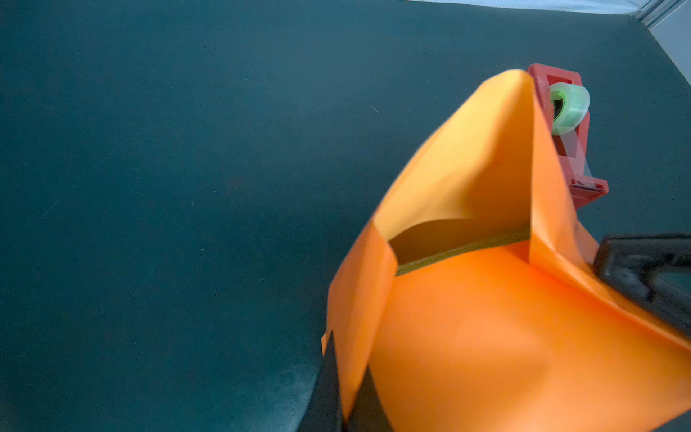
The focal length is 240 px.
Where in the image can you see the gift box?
[463, 248]

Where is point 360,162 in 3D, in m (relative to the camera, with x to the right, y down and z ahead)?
(0.023, -0.049, 0.274)

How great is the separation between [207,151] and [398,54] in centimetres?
28.2

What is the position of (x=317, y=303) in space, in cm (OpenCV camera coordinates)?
(-2.0, 7.9, 21.8)

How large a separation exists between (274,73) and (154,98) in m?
0.138

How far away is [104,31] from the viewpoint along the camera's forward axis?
0.977 feet

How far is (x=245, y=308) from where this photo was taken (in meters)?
0.211

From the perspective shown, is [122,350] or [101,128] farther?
[101,128]

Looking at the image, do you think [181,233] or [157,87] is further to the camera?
[157,87]

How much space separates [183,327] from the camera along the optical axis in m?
0.201

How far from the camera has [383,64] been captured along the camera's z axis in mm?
332

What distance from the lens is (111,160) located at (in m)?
0.242

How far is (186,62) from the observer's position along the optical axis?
295mm

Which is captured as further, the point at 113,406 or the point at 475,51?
the point at 475,51

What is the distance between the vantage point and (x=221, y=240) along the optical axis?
8.99 inches

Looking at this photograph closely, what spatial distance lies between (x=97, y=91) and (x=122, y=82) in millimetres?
25

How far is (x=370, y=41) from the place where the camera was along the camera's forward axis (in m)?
0.345

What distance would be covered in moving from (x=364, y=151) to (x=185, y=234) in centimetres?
19.9

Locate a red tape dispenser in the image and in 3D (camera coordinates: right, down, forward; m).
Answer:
(576, 157), at (0.234, -0.048, 0.239)
